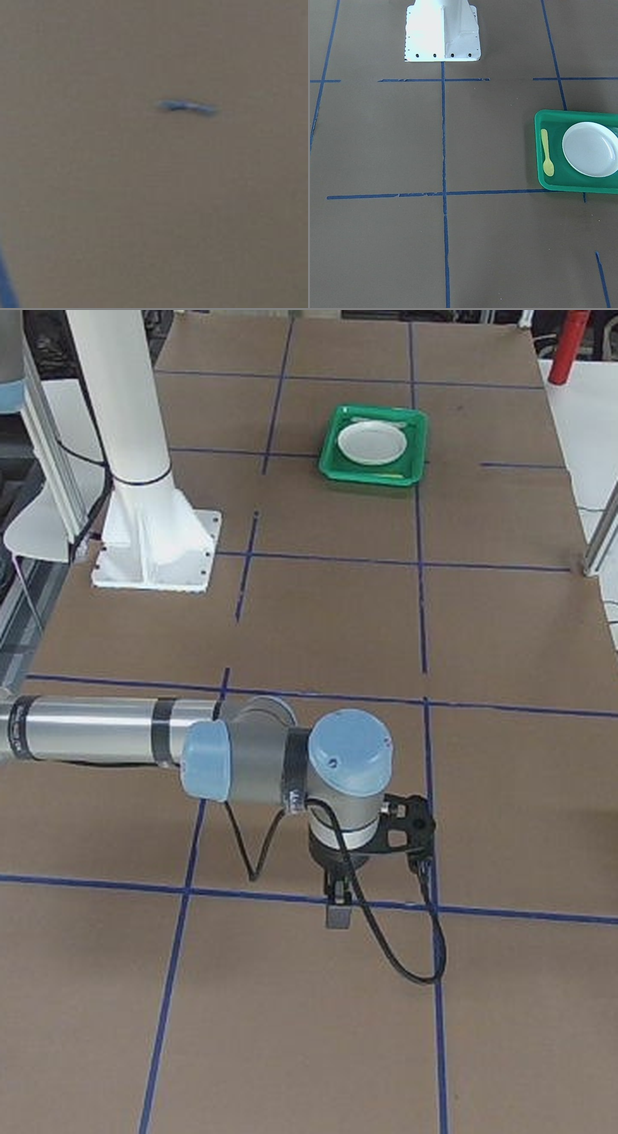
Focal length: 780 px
[request] does the surface at (x=84, y=84) exceed 90cm in distance from the camera
Write 1 for yes and 0 for no.
[reply] 0
[request] Say how far the surface at (x=251, y=173) is from the surface at (x=256, y=202). Give it in centimeters. Digits only.
[reply] 1.5
[request] depth of the surface at (x=235, y=289)
Give it in centimeters. Digits only.
[reply] 39.0
